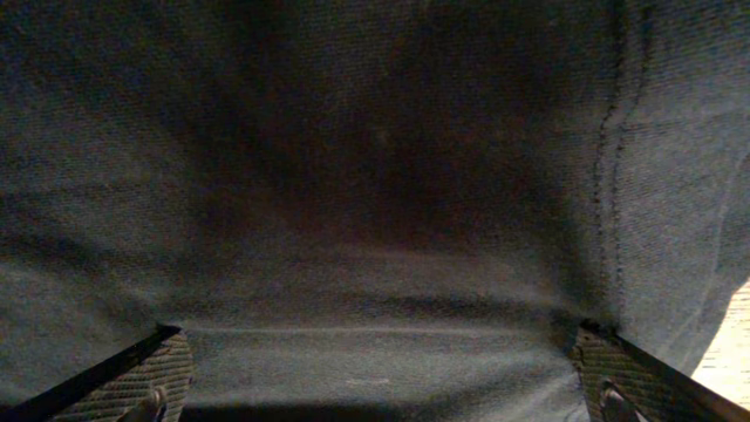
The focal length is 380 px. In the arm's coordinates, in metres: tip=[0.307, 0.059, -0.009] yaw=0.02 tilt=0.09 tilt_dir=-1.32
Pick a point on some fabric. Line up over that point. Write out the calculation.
Fabric: at (366, 186)
Where the gripper would land: (370, 336)
Error right in the image: about -0.001 m
Error up in the image: about 0.044 m
Image right, in the arm's axes = (cos(yaw), sin(yaw)) = (cos(0.02), sin(0.02)) = (1.000, 0.020)
Image up, in the arm's axes = (-sin(yaw), cos(yaw)) = (-0.020, 1.000)
Move = error right * image right + error up * image up = -0.001 * (1.000, 0.020) + 0.044 * (-0.020, 1.000) = (-0.002, 0.044) m
Goal = tip + move = (0.307, 0.059) + (-0.002, 0.044) = (0.305, 0.103) m
Distance to move = sqrt((-0.002)^2 + 0.044^2) = 0.044 m
Lined up before moving (within 0.02 m)? 0.044 >= 0.02, so no
